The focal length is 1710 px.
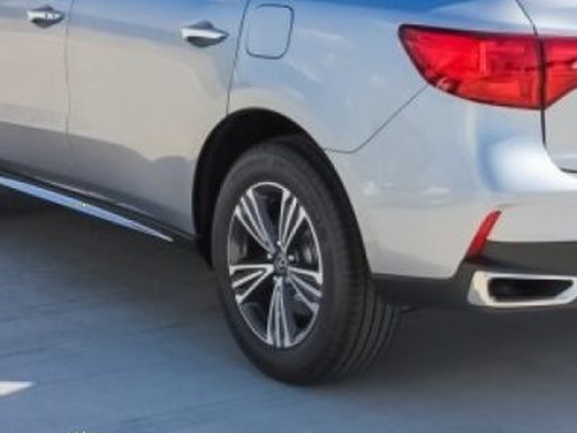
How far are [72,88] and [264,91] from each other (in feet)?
4.14

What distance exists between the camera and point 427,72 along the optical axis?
4816 mm

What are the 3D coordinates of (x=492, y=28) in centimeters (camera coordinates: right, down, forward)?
(57, -52, 473)

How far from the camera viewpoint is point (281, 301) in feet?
17.9

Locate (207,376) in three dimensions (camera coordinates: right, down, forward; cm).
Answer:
(-26, 51, 558)

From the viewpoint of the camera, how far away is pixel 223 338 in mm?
6009

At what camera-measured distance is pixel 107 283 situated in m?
6.71

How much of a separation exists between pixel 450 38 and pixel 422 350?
148 cm

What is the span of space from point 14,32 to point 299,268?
6.42ft

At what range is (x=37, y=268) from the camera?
6.92m

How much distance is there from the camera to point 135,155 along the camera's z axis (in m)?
6.09

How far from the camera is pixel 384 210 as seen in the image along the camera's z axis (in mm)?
4947

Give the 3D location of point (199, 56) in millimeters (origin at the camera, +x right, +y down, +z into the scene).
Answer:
(-294, -528, 5669)

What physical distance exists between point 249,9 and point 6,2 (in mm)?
1609

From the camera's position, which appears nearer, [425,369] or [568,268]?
[568,268]

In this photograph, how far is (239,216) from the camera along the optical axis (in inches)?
218

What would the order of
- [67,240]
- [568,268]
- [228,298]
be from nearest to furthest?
[568,268]
[228,298]
[67,240]

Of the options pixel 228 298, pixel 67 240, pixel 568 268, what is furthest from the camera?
pixel 67 240

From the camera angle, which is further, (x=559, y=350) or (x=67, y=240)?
(x=67, y=240)

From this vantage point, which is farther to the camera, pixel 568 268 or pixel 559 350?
pixel 559 350

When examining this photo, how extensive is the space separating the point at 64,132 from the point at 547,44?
238cm

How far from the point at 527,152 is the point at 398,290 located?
584 mm

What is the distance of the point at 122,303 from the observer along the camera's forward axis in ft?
21.1
